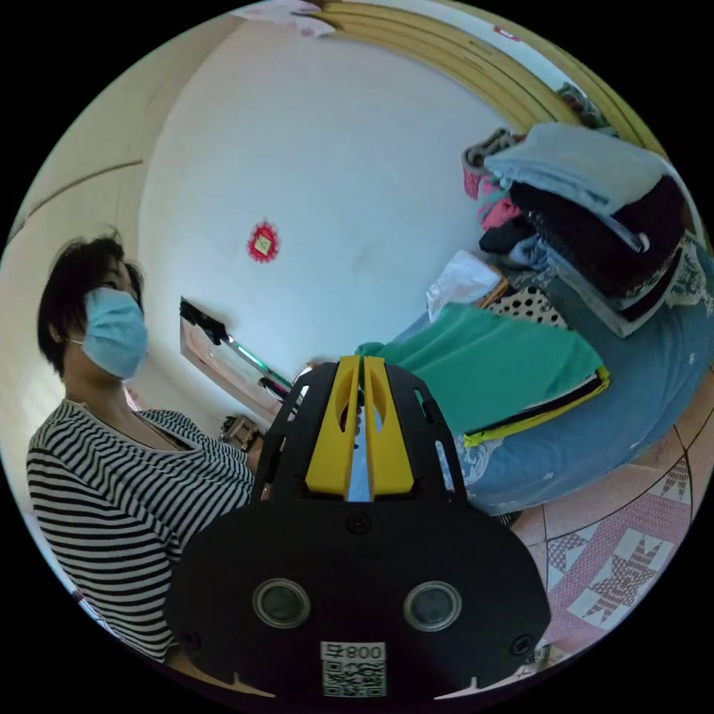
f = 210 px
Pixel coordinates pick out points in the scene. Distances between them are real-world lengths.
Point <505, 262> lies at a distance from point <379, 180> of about 0.88m.
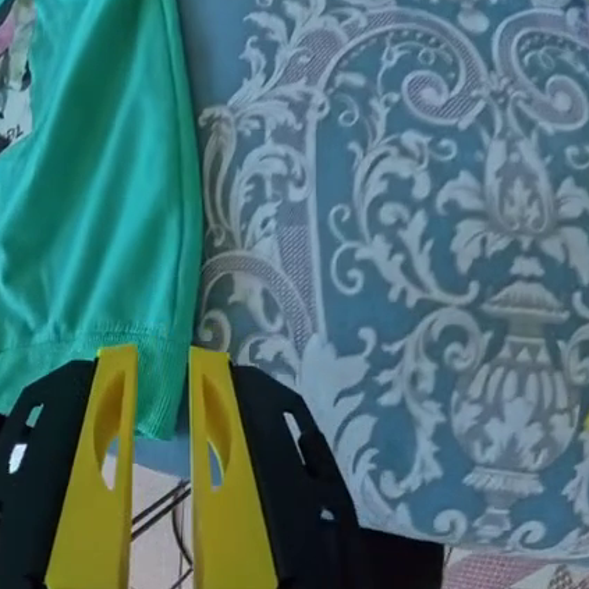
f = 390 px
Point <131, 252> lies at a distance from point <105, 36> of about 0.27m.
